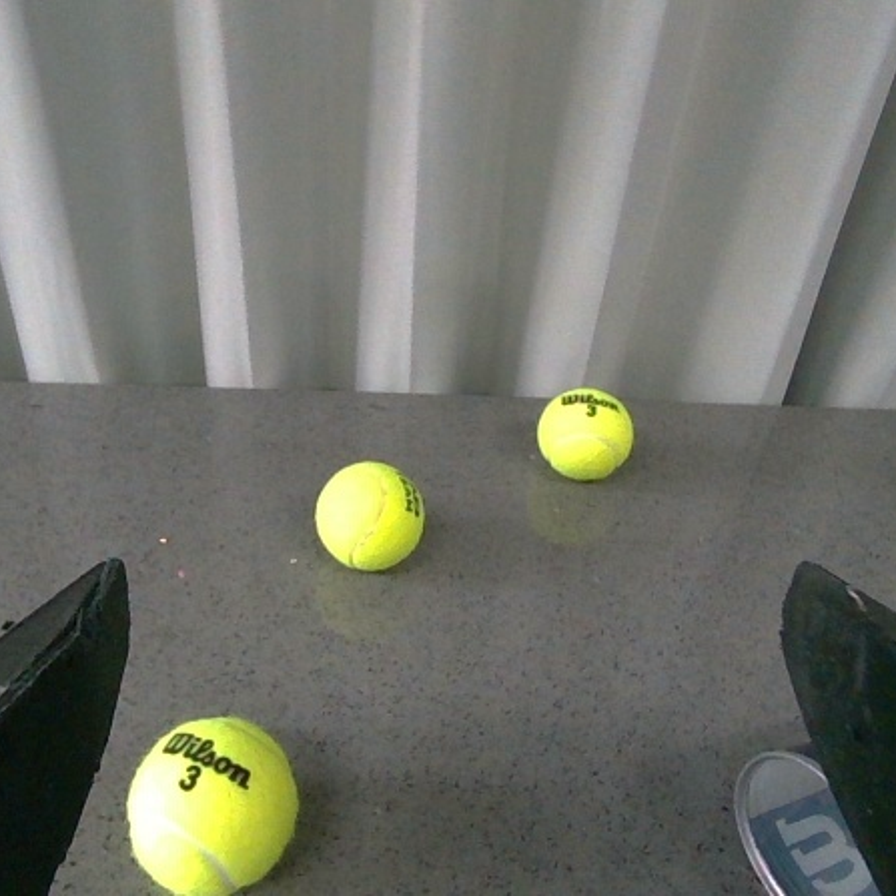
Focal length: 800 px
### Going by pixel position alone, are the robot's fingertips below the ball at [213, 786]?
Nope.

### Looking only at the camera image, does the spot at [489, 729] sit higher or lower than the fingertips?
Lower.

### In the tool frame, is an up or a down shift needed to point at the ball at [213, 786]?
Down.

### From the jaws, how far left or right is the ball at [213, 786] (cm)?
7.2 cm to the left.

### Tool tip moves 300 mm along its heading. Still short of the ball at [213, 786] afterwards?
Nope.

